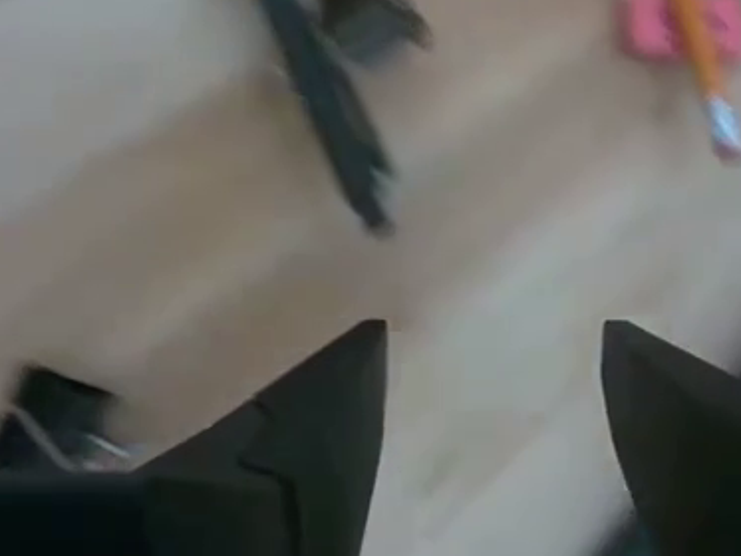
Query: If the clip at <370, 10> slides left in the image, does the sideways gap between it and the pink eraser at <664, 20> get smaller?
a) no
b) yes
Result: a)
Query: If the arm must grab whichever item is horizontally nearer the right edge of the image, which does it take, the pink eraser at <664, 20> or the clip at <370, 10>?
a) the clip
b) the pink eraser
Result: b)
